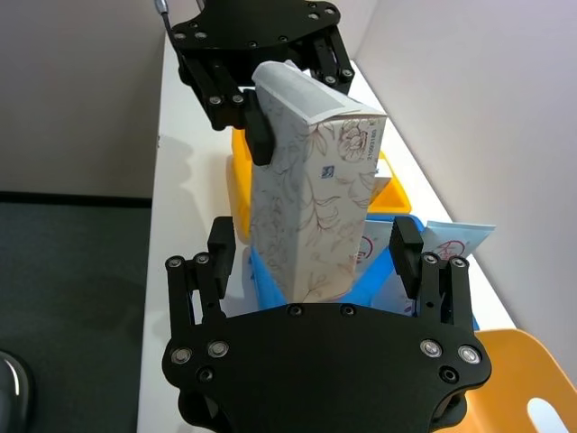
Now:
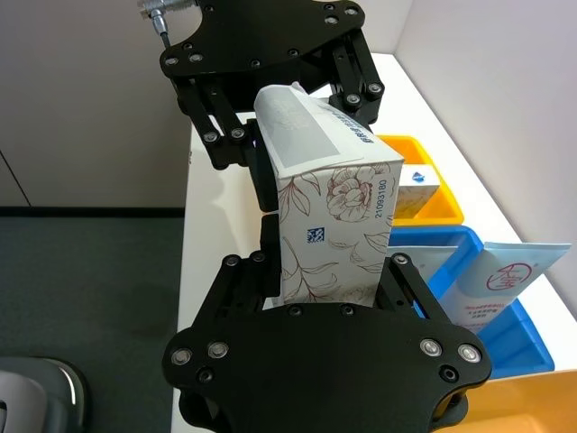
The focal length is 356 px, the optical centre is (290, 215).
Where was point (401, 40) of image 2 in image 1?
[361, 48]
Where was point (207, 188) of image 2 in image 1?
[175, 172]
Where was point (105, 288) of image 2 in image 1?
[55, 277]
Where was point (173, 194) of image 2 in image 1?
[136, 183]
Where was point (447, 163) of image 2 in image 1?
[401, 165]
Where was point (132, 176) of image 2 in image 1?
[90, 163]
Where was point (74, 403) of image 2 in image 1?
[17, 394]
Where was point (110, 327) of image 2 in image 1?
[60, 318]
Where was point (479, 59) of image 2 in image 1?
[432, 72]
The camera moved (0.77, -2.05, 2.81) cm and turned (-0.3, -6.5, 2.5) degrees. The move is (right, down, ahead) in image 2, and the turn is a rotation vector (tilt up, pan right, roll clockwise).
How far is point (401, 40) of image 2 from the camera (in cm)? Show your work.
In image 1: (361, 48)
Lens distortion: small
With the camera's turn undone = (361, 48) rotated by (0.3, 6.5, -2.5) degrees = (397, 37)
Disparity in x = 397 - 401 = -4 px, too small to triangulate
Depth by eye: about 84.9 cm
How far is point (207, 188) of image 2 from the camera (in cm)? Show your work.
In image 1: (175, 172)
Lens distortion: small
With the camera's turn undone = (175, 172) rotated by (0.3, 6.5, -2.5) degrees = (216, 175)
Disparity in y = 175 - 188 = -13 px
Pixels from centre = 175 - 215 = -40 px
Depth = (focal length * move down - pixels from centre * move ahead) / disparity = (356 * (-2.05) - (-40) * 2.81) / (-13) = (-729.8 - (-112.4)) / (-13) = -617.4 / (-13) = 47.5 cm
